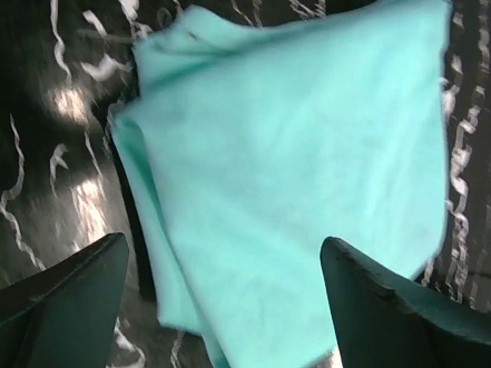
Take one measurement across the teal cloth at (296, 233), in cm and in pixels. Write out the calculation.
Real size: about 20.1 cm
Edges: (276, 27), (310, 364)
Apparent size = sqrt((310 - 276)^2 + (364 - 27)^2) = 339 px
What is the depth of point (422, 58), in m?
0.28
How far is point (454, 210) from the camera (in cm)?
40.3
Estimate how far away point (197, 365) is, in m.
0.28
